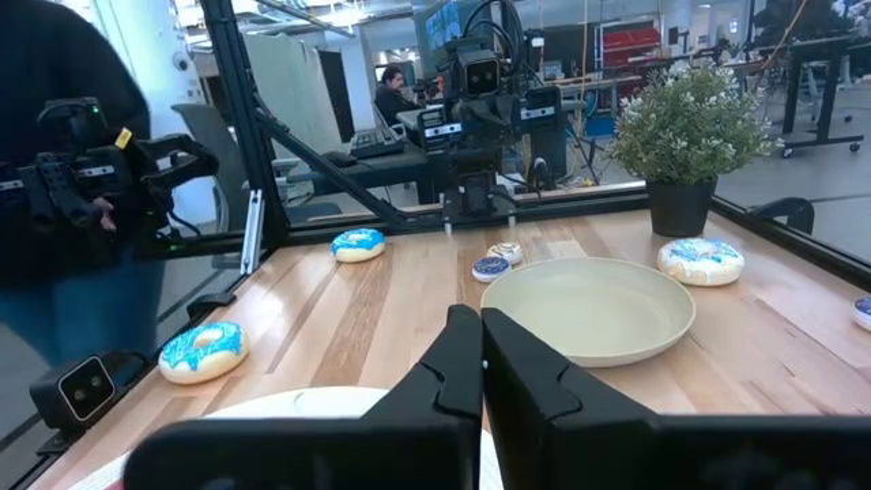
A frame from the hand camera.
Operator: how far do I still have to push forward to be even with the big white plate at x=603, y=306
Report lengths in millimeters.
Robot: around 308 mm
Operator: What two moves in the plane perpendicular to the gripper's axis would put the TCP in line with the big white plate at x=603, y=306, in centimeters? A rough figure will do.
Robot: right: 16 cm and down: 16 cm
